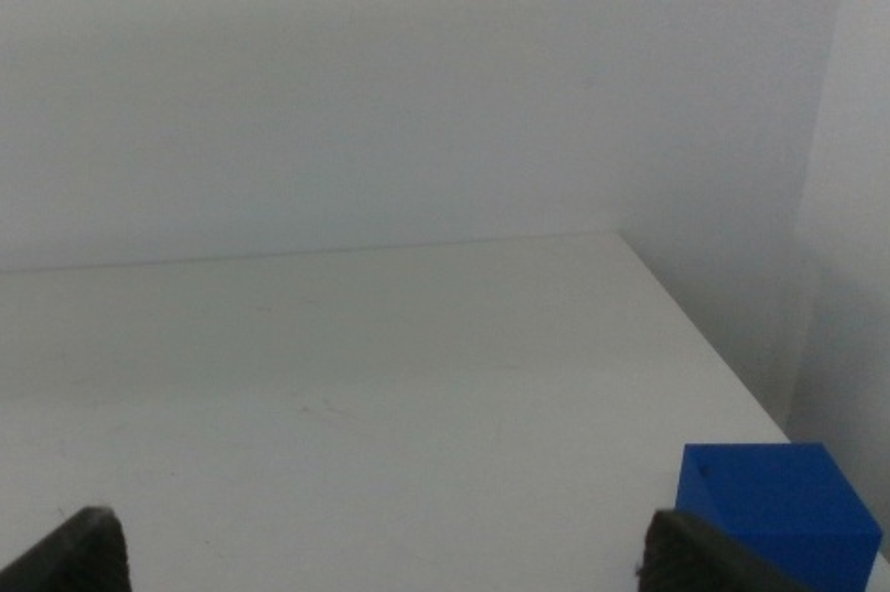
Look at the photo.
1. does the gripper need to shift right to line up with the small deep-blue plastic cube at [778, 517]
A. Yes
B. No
A
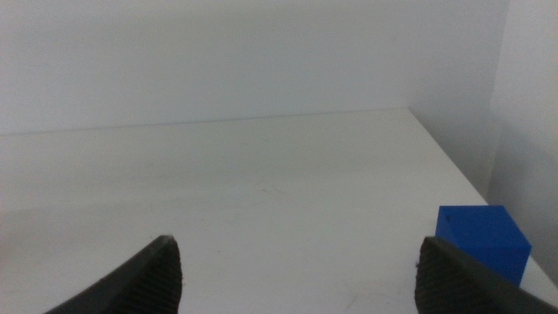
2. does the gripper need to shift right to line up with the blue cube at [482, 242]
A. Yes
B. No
A
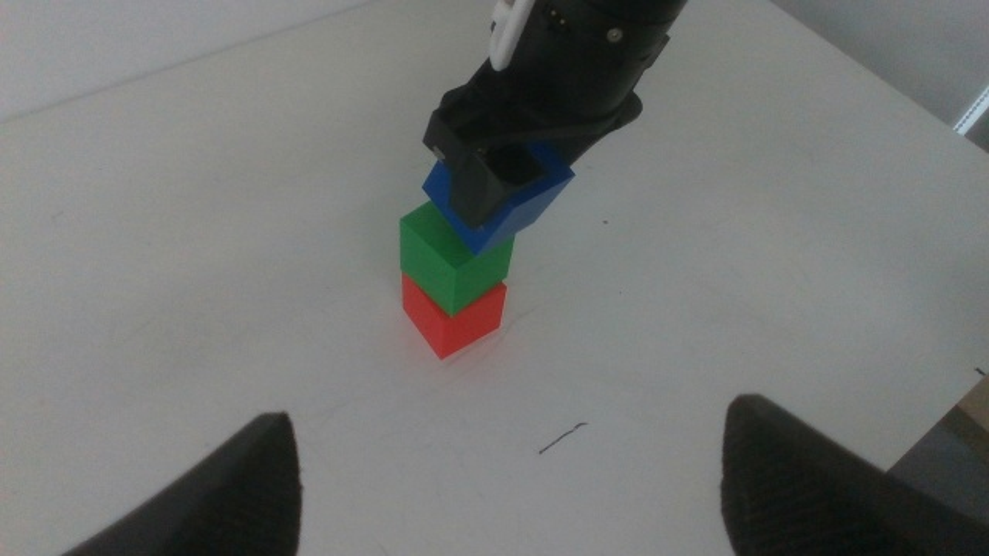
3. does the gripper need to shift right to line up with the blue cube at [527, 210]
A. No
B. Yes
B
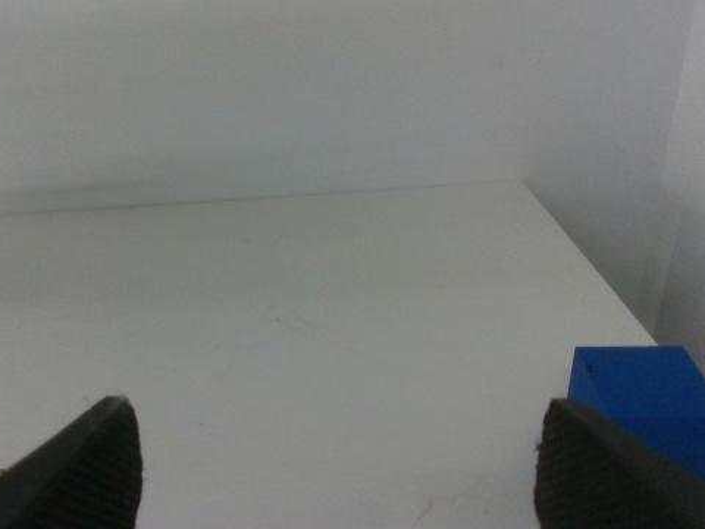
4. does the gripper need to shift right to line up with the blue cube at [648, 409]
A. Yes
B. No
A
